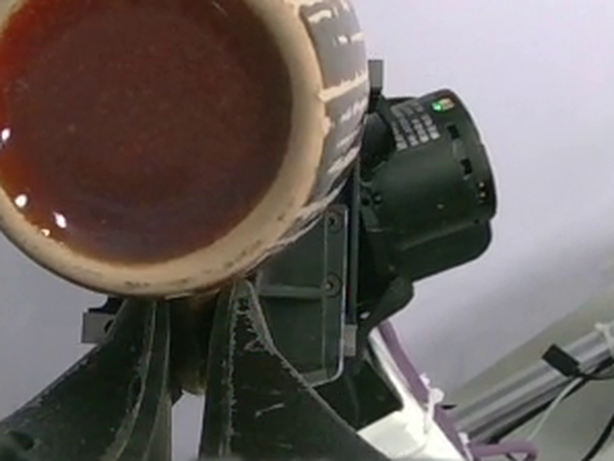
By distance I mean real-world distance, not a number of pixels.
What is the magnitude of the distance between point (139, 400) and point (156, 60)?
3.7 centimetres

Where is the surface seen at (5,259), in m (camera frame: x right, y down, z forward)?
(-0.266, 0.026, 0.694)

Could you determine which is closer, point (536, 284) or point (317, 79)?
point (317, 79)

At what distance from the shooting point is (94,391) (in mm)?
90

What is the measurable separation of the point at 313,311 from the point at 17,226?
0.142 m

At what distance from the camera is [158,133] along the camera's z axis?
90mm

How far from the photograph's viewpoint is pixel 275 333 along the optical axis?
220mm

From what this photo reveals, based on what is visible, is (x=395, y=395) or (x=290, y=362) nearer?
(x=290, y=362)

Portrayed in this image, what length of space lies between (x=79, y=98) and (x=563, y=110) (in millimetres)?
708

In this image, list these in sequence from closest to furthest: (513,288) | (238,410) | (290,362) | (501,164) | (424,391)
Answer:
(238,410) < (290,362) < (424,391) < (501,164) < (513,288)

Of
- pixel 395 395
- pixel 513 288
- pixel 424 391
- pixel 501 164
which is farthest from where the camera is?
pixel 513 288

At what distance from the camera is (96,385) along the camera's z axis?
9.2 centimetres

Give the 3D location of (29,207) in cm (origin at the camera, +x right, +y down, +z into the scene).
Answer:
(-3.1, -0.3, 8.8)

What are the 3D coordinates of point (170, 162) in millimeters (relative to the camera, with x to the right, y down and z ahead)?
(-16, -8, 91)

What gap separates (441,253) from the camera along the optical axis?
1.095 feet

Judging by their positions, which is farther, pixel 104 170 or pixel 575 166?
pixel 575 166

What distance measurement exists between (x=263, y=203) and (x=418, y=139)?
0.732 feet

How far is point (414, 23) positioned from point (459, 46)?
0.153 ft

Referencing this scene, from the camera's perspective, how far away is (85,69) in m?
0.087

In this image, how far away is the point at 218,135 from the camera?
0.296 ft

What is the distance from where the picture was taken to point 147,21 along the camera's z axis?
3.38 inches

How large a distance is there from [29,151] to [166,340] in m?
0.034

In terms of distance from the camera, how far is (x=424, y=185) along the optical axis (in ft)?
1.005
